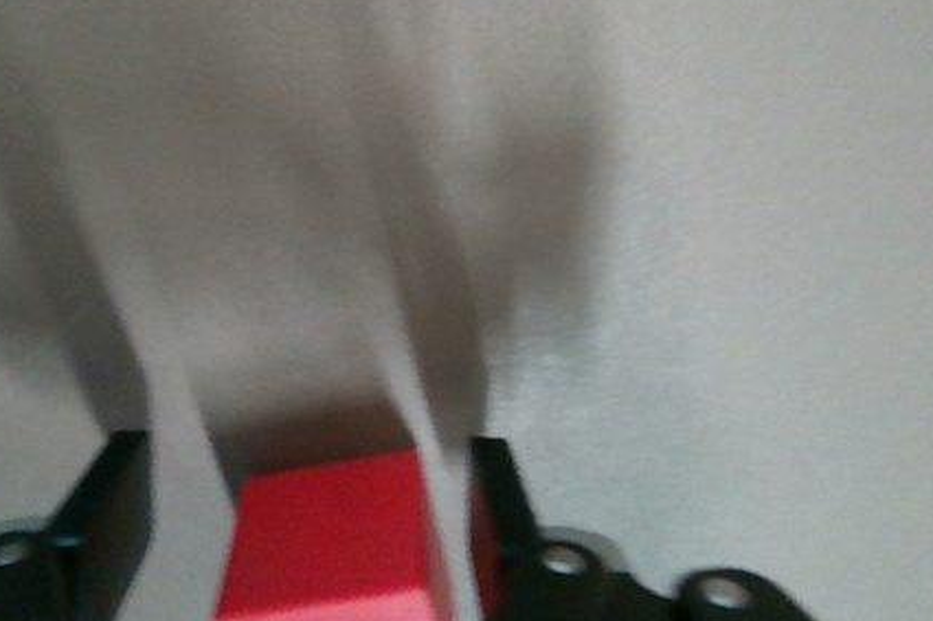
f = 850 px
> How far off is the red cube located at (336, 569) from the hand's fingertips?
About 3.6 cm.
